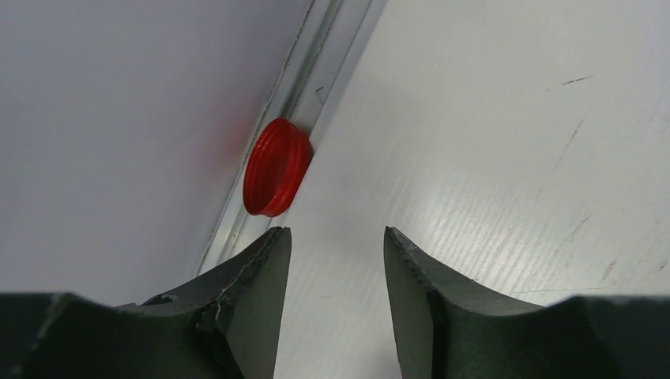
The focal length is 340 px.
What about the red lid, within 200 millimeters of the jaw tips?
Yes.
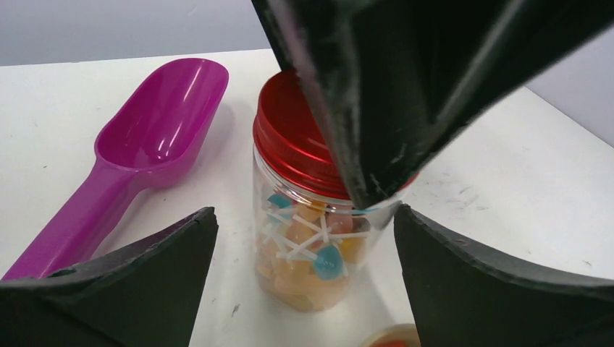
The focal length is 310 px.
What about the magenta scoop, within 240 millimeters of the jaw tips?
Yes.
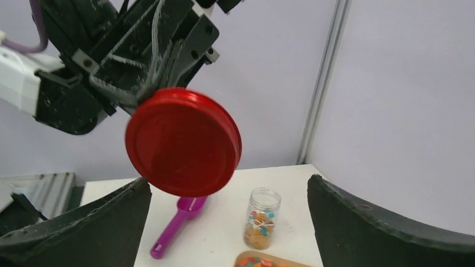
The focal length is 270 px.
What about the red lid, within 70 millimeters of the jaw tips?
Yes.
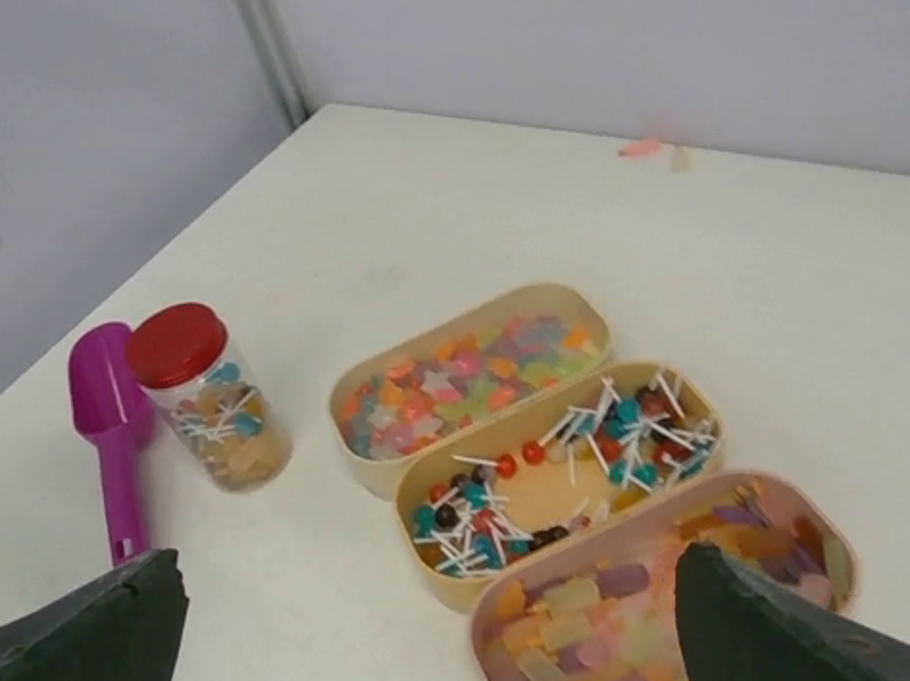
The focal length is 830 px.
What about the red lid, within 500 millimeters of the jaw tips?
Yes.
